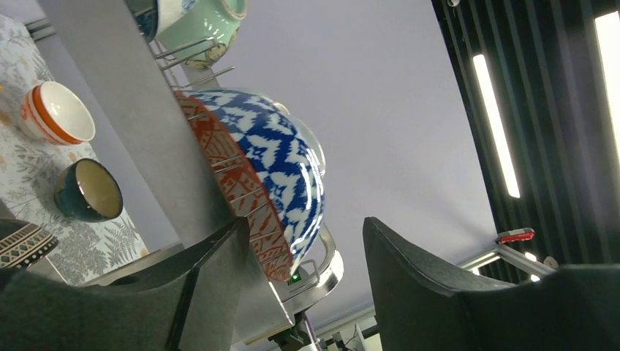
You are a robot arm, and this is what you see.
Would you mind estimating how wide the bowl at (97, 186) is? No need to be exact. The bowl at (97, 186): about 11 centimetres.
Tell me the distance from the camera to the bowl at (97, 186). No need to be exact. I'd estimate 62 centimetres.
